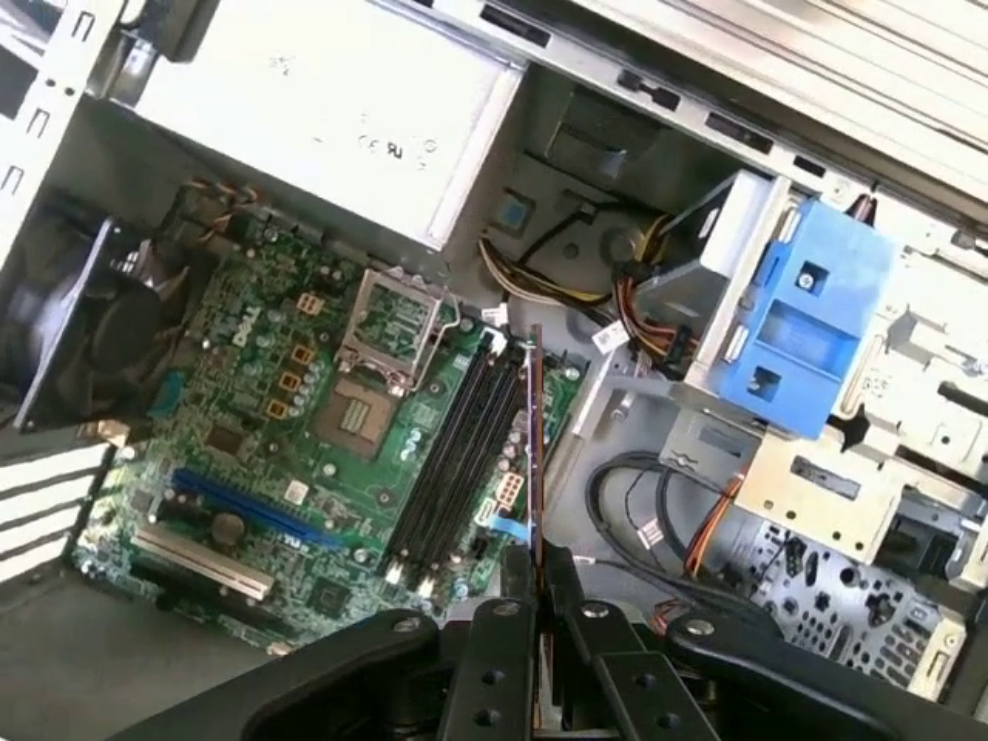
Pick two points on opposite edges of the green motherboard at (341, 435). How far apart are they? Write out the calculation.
True size ≈ 24.7 cm
Opposite edges: (250, 641), (411, 278)
Size in the image = √((411 − 250)² + (641 − 278)²) = 397 px
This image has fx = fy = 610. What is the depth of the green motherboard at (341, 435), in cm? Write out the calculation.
Distance from the camera = focal length × true size ÷ size in the image = 610 × 24.7 ÷ 397 = 38.0 cm
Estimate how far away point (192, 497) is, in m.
0.374
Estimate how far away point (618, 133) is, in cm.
23.5
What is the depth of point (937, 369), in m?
0.237
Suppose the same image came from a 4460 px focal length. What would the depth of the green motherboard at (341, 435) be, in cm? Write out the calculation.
Distance from the camera = focal length × true size ÷ size in the image = 4460 × 24.7 ÷ 397 = 277.5 cm
